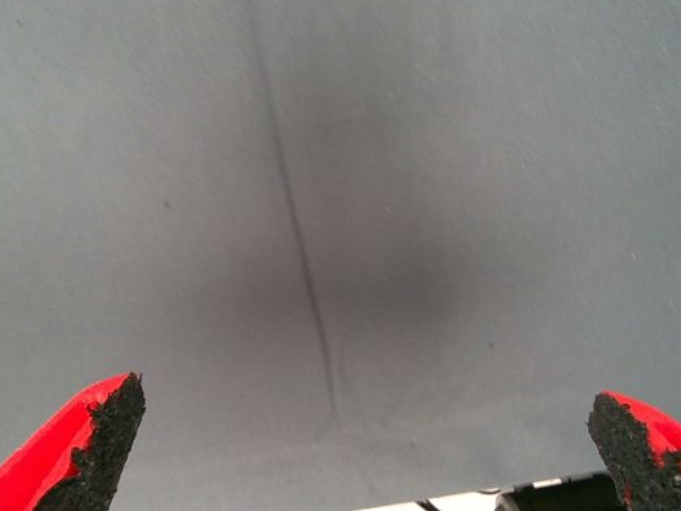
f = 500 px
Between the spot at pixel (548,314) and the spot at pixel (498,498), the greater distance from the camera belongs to the spot at pixel (498,498).
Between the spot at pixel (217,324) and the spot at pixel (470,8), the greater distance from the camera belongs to the spot at pixel (217,324).
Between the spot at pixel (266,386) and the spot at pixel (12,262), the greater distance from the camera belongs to the spot at pixel (266,386).
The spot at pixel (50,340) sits 19.4 cm from the camera.
